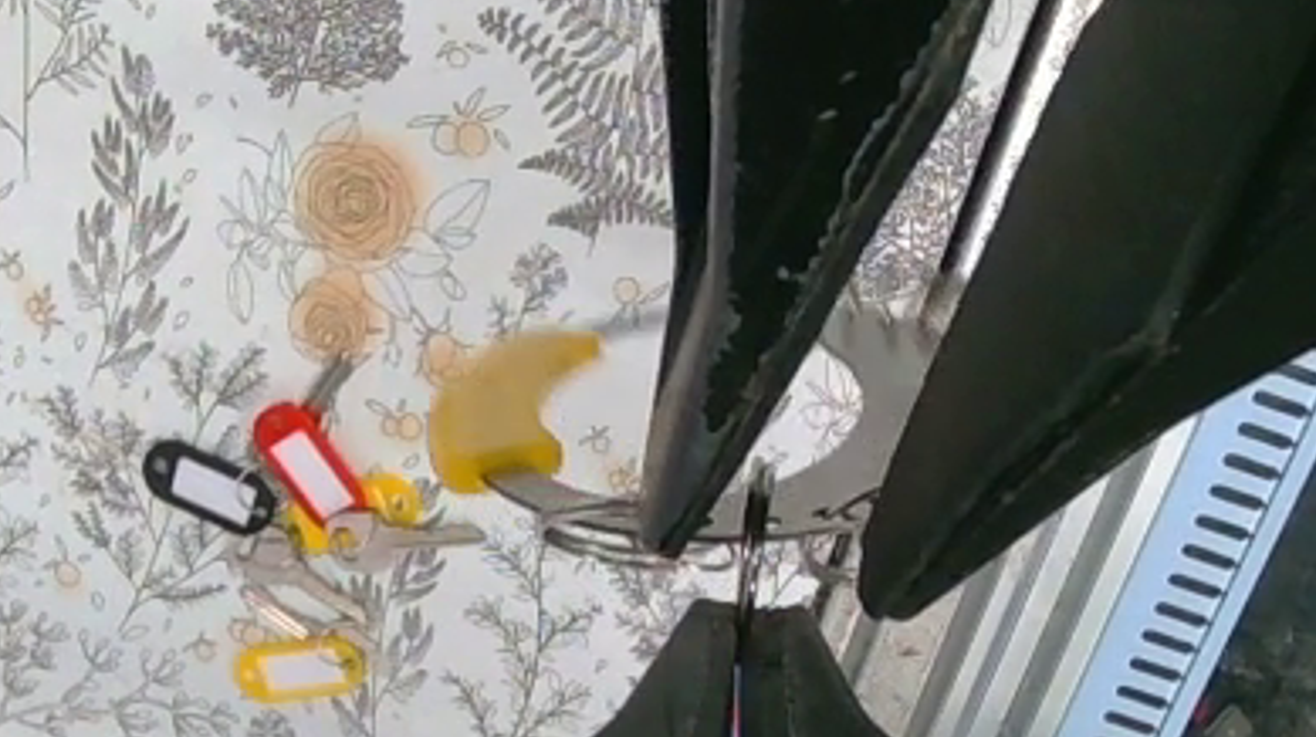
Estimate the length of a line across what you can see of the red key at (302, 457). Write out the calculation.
Physical size ≈ 4.1 cm
Endpoints: (269, 407), (338, 511)
Size in pixels = √((338 - 269)² + (511 - 407)²) = 125 px
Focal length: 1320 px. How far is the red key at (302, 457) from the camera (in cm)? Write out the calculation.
Depth = focal length × physical size / size in pixels = 1320 × 4.1 / 125 = 43.3 cm
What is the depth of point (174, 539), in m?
0.46
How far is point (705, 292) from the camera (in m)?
0.11
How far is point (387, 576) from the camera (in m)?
0.46
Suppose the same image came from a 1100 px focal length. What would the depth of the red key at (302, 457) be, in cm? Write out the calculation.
Depth = focal length × physical size / size in pixels = 1100 × 4.1 / 125 = 36.1 cm
